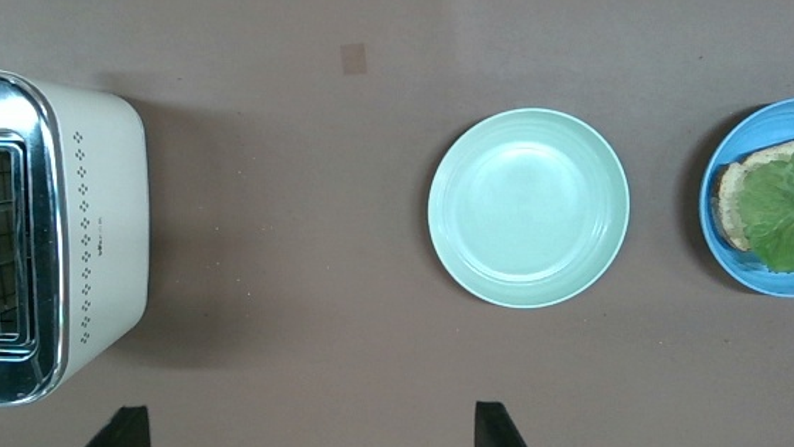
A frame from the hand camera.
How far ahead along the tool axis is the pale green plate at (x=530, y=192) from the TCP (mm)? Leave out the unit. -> 397
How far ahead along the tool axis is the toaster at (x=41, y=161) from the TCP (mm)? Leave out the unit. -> 226
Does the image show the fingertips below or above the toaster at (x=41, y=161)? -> Below
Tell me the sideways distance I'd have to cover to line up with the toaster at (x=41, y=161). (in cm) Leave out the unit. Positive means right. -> -20.6
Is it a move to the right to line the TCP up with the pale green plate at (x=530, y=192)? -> Yes
